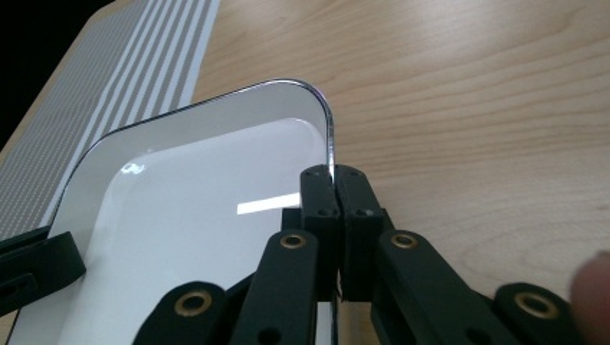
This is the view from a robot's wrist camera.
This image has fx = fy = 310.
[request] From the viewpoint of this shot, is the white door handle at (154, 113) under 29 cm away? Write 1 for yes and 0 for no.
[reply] not visible
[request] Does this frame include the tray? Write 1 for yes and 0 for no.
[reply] 1
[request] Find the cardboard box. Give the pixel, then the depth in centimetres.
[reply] not found
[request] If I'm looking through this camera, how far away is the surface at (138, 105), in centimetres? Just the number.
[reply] 31.5
